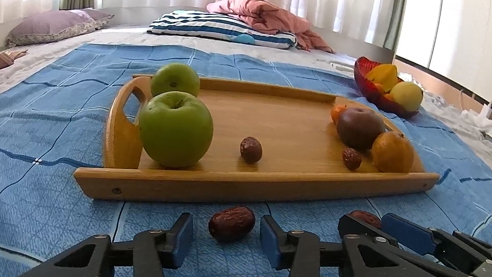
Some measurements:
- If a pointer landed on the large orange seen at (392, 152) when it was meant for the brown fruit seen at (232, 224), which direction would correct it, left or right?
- left
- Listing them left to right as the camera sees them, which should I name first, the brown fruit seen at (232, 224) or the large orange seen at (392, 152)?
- the brown fruit
